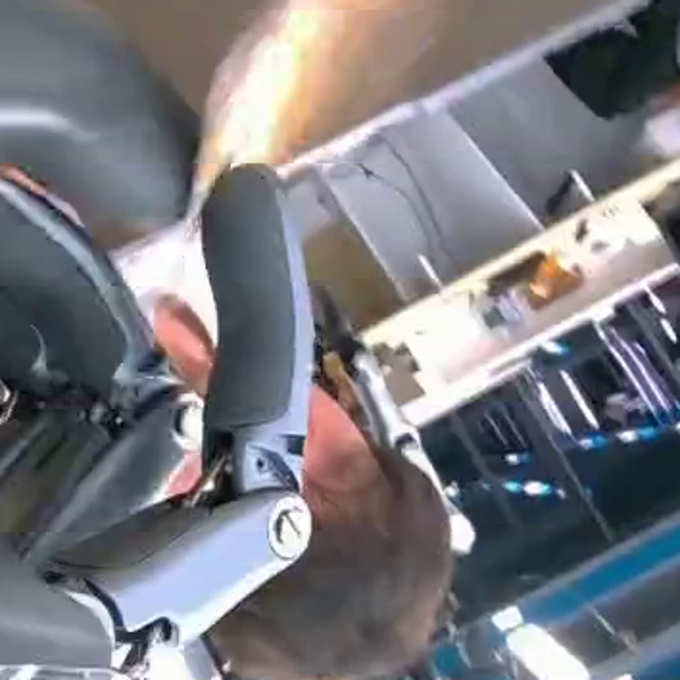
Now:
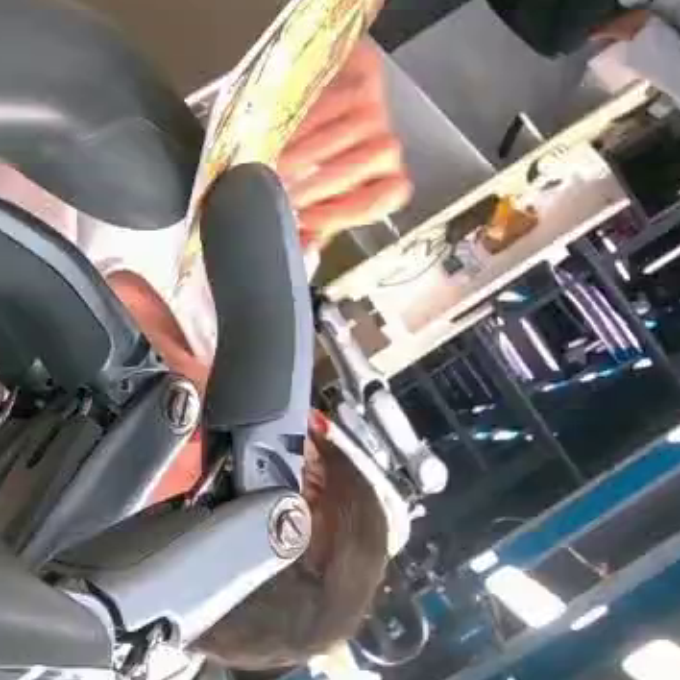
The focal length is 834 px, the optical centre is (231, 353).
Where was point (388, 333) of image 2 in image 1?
[423, 381]
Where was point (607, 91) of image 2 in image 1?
[663, 155]
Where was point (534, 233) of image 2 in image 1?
[580, 291]
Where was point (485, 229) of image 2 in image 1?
[528, 285]
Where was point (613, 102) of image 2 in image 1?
[668, 167]
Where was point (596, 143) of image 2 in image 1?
[648, 205]
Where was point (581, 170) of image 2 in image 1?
[631, 233]
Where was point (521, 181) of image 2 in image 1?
[569, 240]
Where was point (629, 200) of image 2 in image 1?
[678, 265]
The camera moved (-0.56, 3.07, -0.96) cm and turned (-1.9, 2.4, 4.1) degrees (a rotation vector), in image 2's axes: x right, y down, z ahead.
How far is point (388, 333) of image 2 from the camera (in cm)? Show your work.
Same point in image 1: (423, 381)
Lens distortion: small
With the camera's turn undone = (423, 381) rotated by (1.9, -2.4, -4.1) degrees = (387, 341)
Shift in y = 341 - 333 = 8 px, too small to triangulate
Depth by eye ≈ 287.5 cm
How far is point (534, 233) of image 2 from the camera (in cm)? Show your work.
Same point in image 1: (580, 291)
Lens distortion: small
With the camera's turn undone = (580, 291) rotated by (1.9, -2.4, -4.1) degrees = (535, 241)
Shift in y = 241 - 233 = 8 px, too small to triangulate
Depth by eye ≈ 267.5 cm
